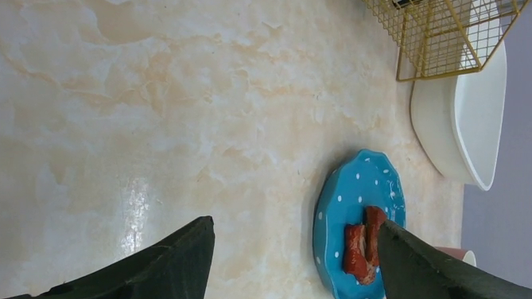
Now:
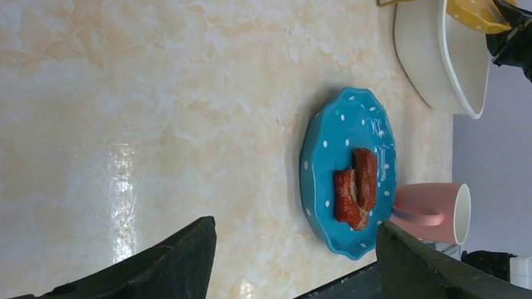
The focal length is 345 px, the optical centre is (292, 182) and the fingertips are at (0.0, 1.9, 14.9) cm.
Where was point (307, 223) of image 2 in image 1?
[315, 271]
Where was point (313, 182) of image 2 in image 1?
[325, 232]
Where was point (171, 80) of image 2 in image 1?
[213, 129]
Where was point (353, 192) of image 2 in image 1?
[362, 246]
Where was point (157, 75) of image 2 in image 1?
[203, 123]
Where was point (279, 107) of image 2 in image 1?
[301, 161]
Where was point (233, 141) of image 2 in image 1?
[258, 187]
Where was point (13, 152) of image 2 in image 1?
[82, 174]
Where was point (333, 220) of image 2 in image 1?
[341, 271]
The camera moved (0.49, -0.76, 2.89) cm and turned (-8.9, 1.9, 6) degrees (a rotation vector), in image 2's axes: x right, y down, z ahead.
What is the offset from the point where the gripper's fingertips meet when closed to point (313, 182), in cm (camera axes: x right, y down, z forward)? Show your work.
Match in image 1: (325, 232)
Lens distortion: small
Without the rotation = (325, 232) rotated by (8.9, -1.9, -6) degrees = (315, 175)
Shift in y = 175 - 182 = -7 px, too small to triangulate
Depth by eye: about 33.1 cm
Right of the camera = (x - centre x) * depth / focal length = (313 - 292) * 33.1 / 345 = 2.0 cm
Down from the camera = (y - centre y) * depth / focal length = (182 - 182) * 33.1 / 345 = 0.0 cm
From the fingertips = (right, down, depth) - fingertips = (2.0, 0.0, 33.1) - (0.0, 1.9, 14.9) = (2.0, -1.9, 18.2) cm
Would the fingertips close on that exact spot? no
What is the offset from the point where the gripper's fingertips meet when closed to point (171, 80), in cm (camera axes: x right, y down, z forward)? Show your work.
Match in image 1: (213, 129)
Lens distortion: small
Without the rotation = (213, 129) rotated by (8.9, -1.9, -6) degrees = (190, 81)
Shift in x = 190 - 171 = 19 px
Pixels from centre = 190 - 292 = -102 px
Depth = (focal length * move right - pixels from centre * move ahead) / shift = (345 * 0.49 - (-102) * 2.89) / 19 = (169.05 - (-294.78)) / 19 = 463.83 / 19 = 24.4 cm
Right of the camera = (x - centre x) * depth / focal length = (171 - 292) * 24.4 / 345 = -8.6 cm
Down from the camera = (y - centre y) * depth / focal length = (80 - 182) * 24.4 / 345 = -7.2 cm
From the fingertips = (right, down, depth) - fingertips = (-8.6, -7.2, 24.4) - (0.0, 1.9, 14.9) = (-8.6, -9.1, 9.5) cm
Would the fingertips close on that exact spot? no
